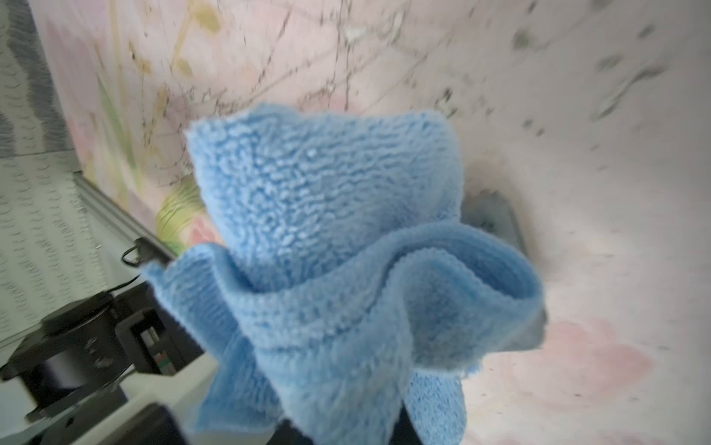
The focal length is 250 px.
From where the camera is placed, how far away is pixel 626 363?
131 millimetres

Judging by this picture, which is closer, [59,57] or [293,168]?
[293,168]

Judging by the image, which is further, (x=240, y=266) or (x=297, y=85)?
(x=297, y=85)

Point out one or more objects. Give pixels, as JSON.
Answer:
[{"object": "light blue microfibre cloth", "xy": [327, 231]}]

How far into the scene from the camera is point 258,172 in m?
0.049

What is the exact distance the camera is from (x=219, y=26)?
0.184 metres

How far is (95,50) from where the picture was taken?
28.0 cm

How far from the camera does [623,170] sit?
0.107 metres

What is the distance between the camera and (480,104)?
0.124m

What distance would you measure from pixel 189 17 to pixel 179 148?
11.6 cm

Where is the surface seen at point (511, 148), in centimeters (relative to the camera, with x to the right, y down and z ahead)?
(7.9, -3.3, 12.3)

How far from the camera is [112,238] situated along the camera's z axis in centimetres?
45.8

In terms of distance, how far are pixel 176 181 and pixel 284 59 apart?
0.671ft

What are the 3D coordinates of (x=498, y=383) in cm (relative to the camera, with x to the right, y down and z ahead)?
(10.1, 10.6, 17.2)

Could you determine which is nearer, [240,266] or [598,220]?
[240,266]

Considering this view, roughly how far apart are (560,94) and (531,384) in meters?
0.161

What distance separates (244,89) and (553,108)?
0.647ft

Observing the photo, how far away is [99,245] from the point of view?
0.513m
